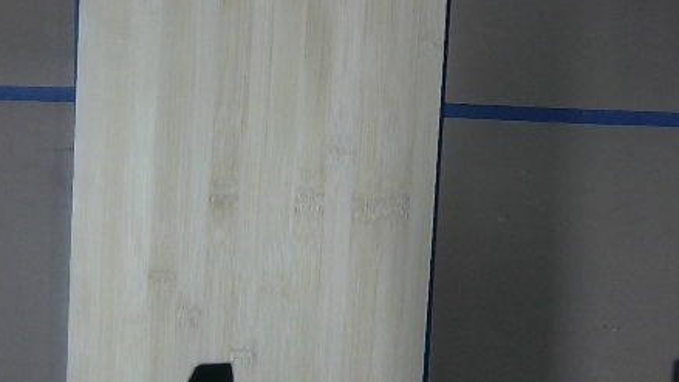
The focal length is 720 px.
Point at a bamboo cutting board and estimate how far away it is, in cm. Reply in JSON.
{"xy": [257, 129], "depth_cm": 48.2}
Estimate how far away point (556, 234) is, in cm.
49.7
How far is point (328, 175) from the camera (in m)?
0.485
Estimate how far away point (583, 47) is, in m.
0.489
